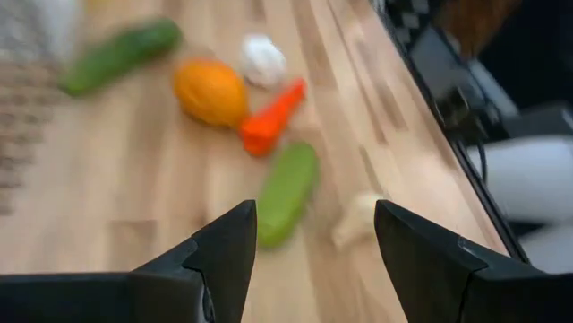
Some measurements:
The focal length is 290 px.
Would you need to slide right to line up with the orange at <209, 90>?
no
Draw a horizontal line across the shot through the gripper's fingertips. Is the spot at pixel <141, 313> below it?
Yes.
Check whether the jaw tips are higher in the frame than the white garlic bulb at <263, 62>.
No.
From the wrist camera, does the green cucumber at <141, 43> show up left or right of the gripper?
Easy: left.
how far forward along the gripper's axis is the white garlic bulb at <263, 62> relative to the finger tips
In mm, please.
Roughly 280 millimeters.
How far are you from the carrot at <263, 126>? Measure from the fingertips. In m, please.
0.202 meters from the fingertips.
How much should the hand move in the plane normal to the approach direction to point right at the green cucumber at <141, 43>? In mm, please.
Move 186 millimeters left and 73 millimeters up.
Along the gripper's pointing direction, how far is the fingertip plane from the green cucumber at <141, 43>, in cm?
Around 27.1 centimeters to go.
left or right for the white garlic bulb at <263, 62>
It's left for the white garlic bulb at <263, 62>.
